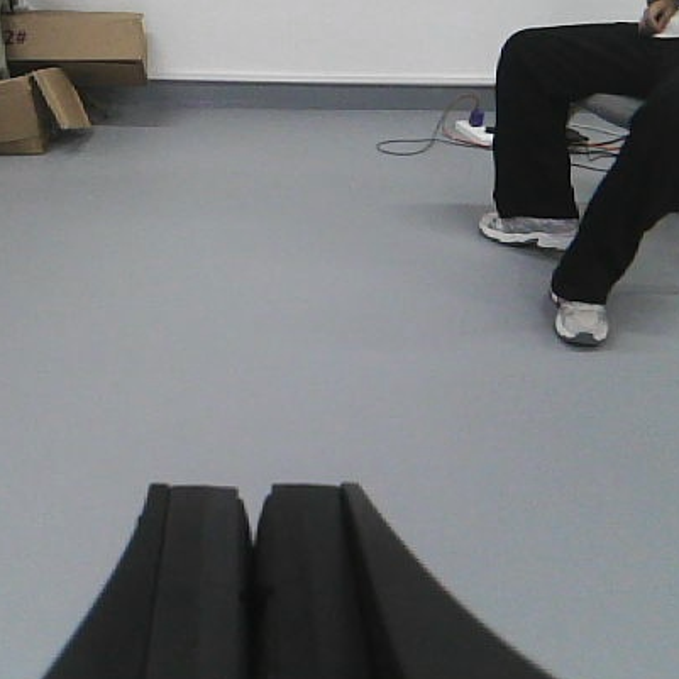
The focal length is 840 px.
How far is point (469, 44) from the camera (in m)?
3.144
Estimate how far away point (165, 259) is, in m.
2.147
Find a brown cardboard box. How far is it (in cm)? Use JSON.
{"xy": [102, 49], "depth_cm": 285.5}
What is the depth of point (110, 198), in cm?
248.1
